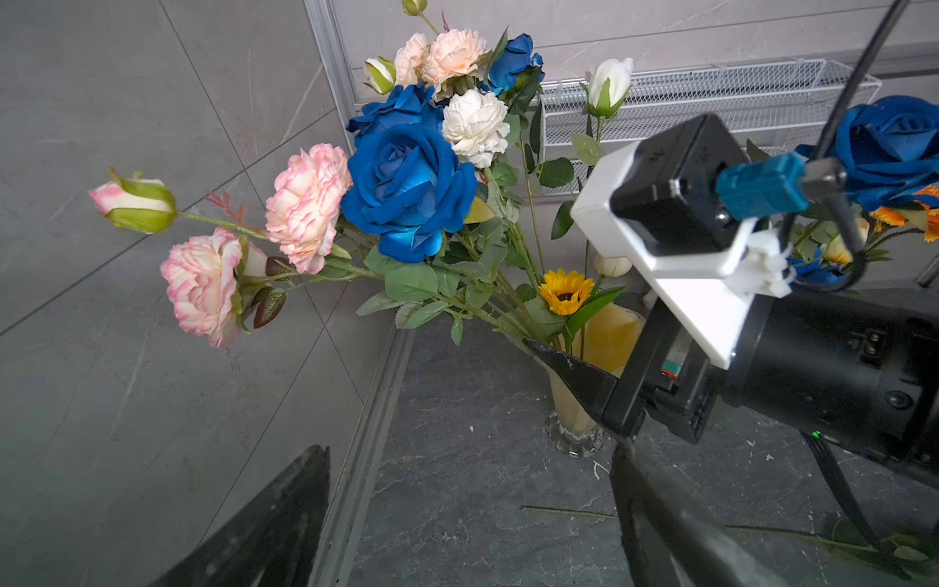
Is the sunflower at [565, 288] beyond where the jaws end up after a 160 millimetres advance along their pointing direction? Yes
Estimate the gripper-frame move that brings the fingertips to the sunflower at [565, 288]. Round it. Right by 12 centimetres; down by 11 centimetres; forward by 31 centimetres
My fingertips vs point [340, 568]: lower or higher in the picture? Higher
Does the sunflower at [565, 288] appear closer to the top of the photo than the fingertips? Yes
